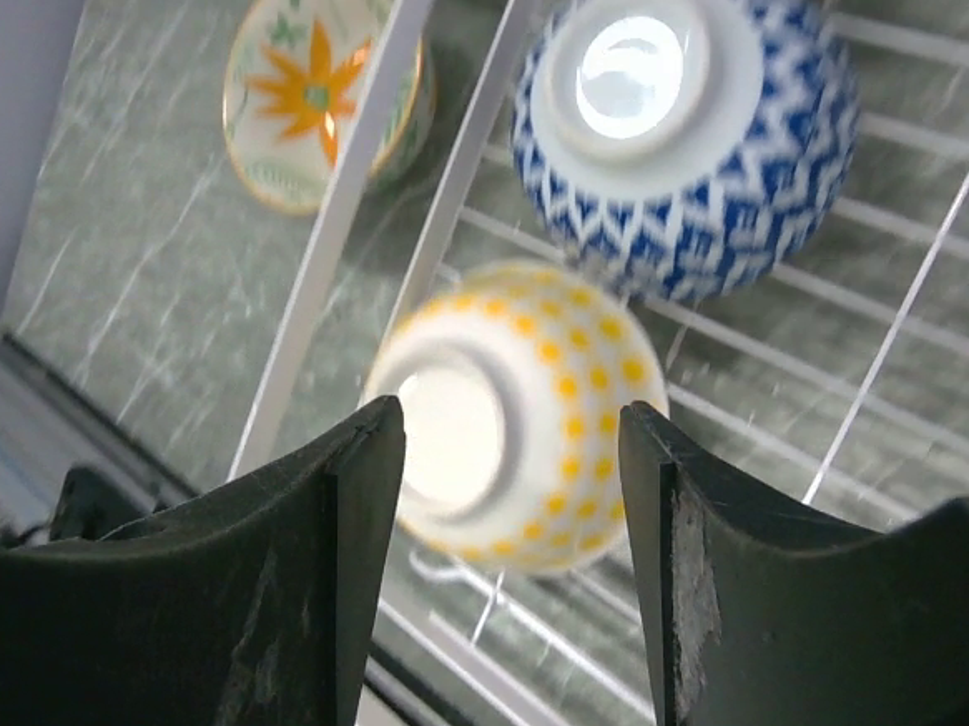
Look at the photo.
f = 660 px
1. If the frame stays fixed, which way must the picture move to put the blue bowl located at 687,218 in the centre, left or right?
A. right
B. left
B
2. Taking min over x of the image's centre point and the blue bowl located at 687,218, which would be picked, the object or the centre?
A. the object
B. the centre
B
